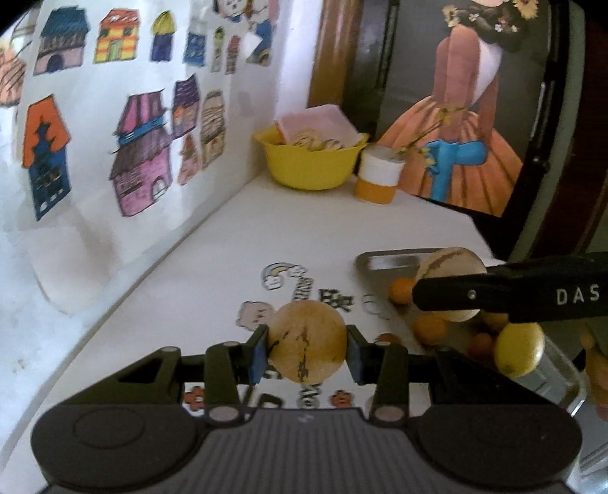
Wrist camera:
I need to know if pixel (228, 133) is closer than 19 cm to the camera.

No.

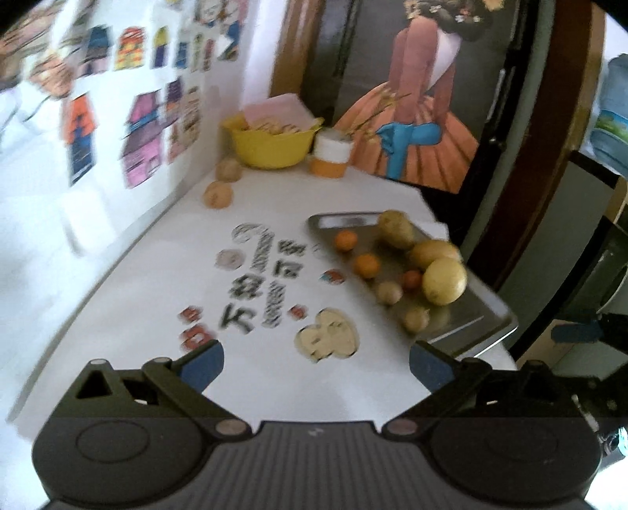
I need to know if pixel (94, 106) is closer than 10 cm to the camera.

No.

